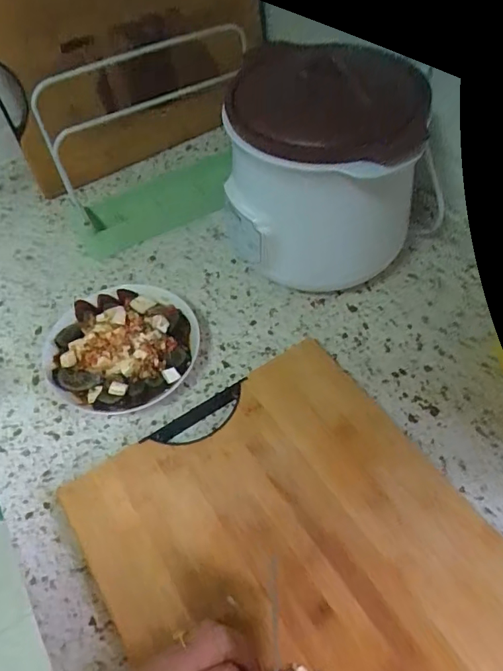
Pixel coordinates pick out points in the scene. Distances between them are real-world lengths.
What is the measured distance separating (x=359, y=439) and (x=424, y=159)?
0.981 feet

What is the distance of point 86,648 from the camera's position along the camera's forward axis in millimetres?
406

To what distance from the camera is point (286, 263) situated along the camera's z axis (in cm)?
55.6

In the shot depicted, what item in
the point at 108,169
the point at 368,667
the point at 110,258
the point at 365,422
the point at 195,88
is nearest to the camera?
the point at 368,667

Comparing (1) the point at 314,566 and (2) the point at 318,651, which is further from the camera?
(1) the point at 314,566

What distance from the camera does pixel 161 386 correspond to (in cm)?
51.9

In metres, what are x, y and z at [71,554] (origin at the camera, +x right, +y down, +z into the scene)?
(-0.162, 0.197, 0.454)

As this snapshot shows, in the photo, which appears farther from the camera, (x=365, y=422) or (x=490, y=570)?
(x=365, y=422)

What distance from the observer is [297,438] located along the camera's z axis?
18.73 inches

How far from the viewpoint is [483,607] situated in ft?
1.26

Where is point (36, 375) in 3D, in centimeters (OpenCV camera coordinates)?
(-24.0, 4.5, 56.4)

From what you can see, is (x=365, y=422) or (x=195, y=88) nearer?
(x=365, y=422)

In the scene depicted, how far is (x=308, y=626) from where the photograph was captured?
1.268ft

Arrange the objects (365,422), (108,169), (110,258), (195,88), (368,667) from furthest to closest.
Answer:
(108,169) > (110,258) > (195,88) > (365,422) > (368,667)

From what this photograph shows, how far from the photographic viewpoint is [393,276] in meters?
0.61

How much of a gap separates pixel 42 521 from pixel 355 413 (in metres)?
0.31

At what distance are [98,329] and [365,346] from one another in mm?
295

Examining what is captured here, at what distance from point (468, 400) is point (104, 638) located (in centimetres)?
40.0

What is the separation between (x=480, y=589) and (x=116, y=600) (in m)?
0.29

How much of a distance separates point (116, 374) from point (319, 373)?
213 mm

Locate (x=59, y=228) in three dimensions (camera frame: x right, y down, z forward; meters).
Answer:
(-0.274, -0.153, 0.721)

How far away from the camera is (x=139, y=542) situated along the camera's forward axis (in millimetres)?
445

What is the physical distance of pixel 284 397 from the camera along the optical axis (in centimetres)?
49.3
